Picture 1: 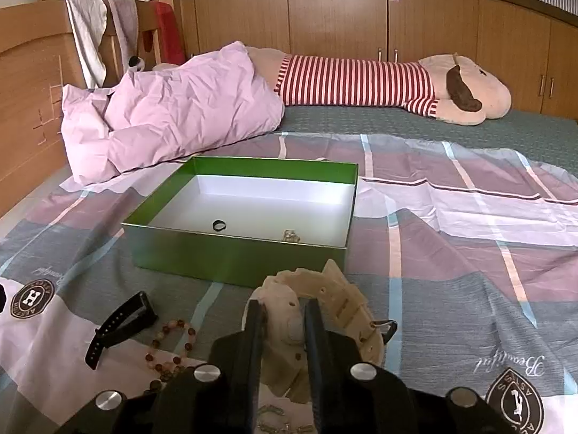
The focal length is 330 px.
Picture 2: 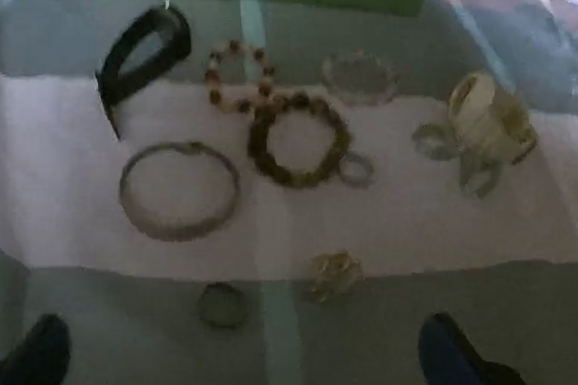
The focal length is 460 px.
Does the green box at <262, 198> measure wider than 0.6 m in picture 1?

No

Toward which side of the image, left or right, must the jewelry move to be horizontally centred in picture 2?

Right

